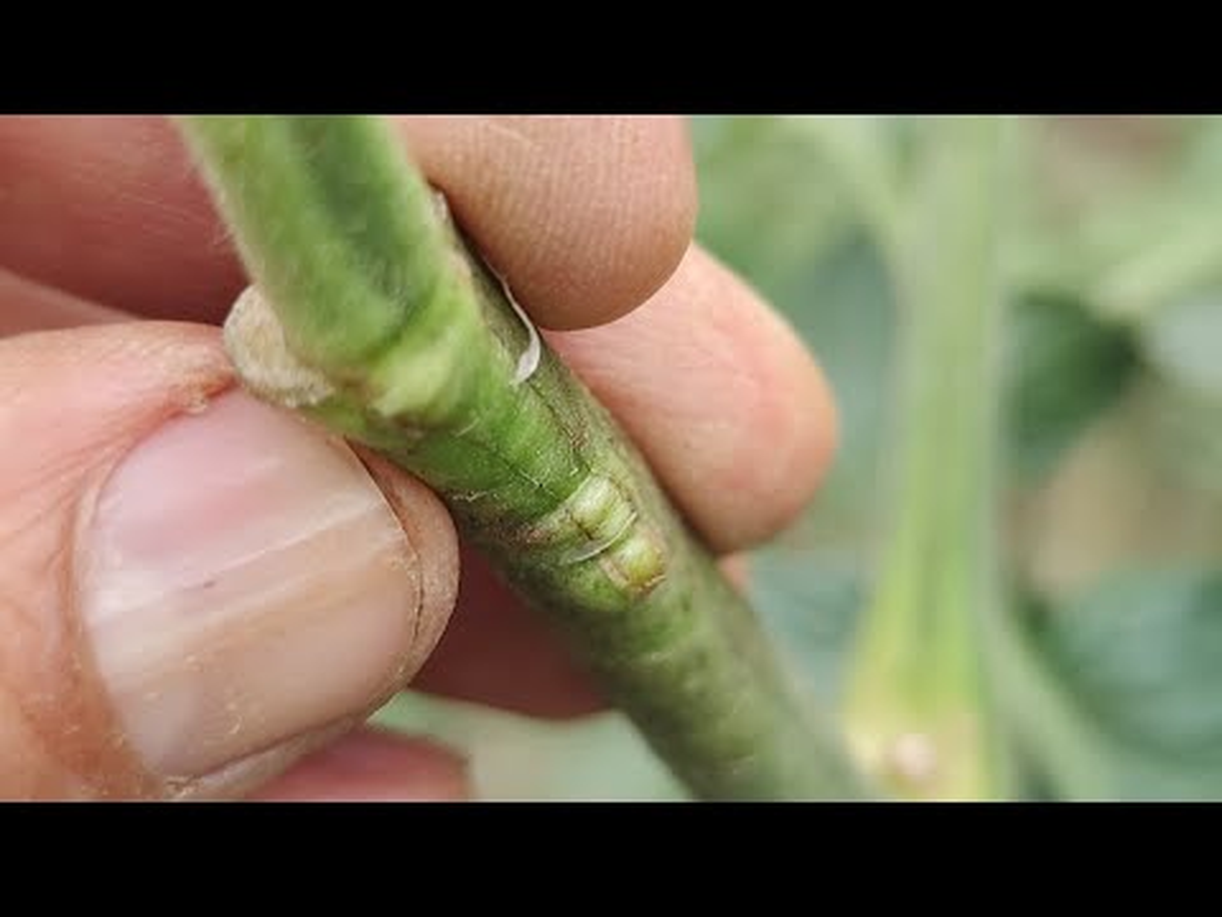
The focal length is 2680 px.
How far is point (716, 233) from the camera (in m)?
0.26
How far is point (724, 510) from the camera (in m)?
0.17
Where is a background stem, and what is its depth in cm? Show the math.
Position in the image: (940, 485)
Edge pixels: (920, 796), (961, 118)
Size in pixels = sqrt((961 - 920)^2 + (796 - 118)^2) = 679 px
Physical size ≈ 5.0 cm
Distance = focal length * physical size / size in pixels = 2680 * 5.0 / 679 = 19.7 cm
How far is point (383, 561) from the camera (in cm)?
13.5
